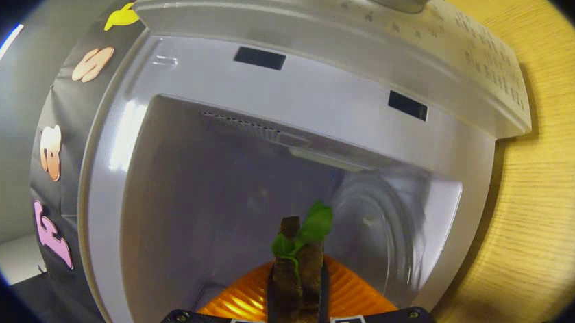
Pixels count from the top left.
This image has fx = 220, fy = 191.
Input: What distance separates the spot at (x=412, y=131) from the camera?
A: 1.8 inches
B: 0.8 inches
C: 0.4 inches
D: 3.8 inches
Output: D
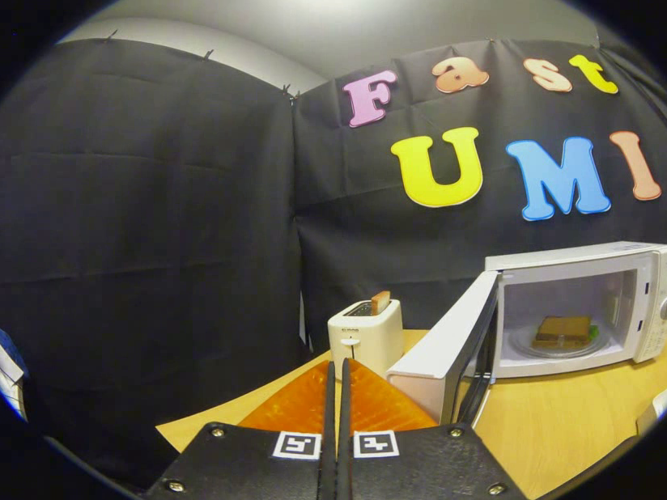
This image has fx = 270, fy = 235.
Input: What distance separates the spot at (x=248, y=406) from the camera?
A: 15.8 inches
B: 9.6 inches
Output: A
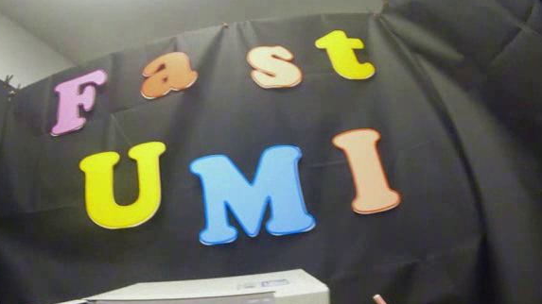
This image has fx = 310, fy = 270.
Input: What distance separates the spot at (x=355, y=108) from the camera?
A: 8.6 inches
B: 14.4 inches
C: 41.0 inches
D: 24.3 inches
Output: C
